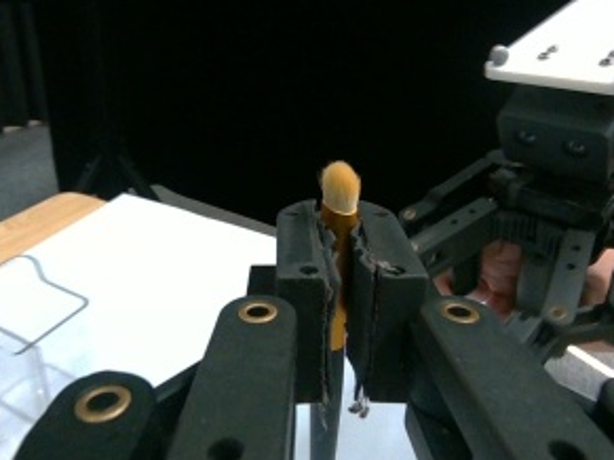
[request] the depth at the point at (574, 355)? [m] Roughly is fine. Digits only.
[reply] 1.3
[request] Estimate depth: the point at (579, 178). [m] Roughly is fine. Digits only.
[reply] 0.2
[request] Looking at this photo, is the point at (218, 155) farther from the camera than the point at (435, 47)? Answer yes or no.
[reply] Yes
[request] Find the depth of the point at (182, 165). [m] Roughly is fine. Digits only.
[reply] 1.4
[request] Okay, the point at (129, 68) versus the point at (404, 87): which one's closer to the camera?
[reply] point at (404, 87)
